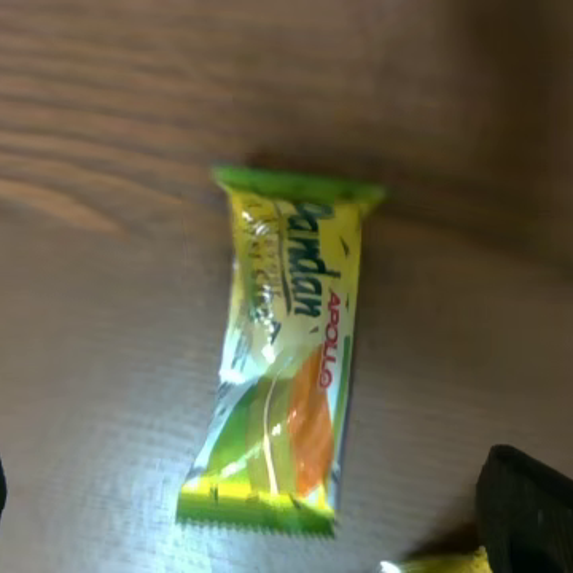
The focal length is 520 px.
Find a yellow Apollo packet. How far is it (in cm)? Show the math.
Position in the image: (261, 479)
Edges: (260, 526), (300, 175)
Span in the image = sqrt((300 - 260)^2 + (526 - 175)^2) = 353 px
Physical span: about 11.9 cm
Depth = focal length * physical span / span in the image = 520 * 11.9 / 353 = 17.5 cm
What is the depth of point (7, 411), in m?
0.210
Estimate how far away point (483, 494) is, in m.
0.094
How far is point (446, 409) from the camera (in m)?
0.183
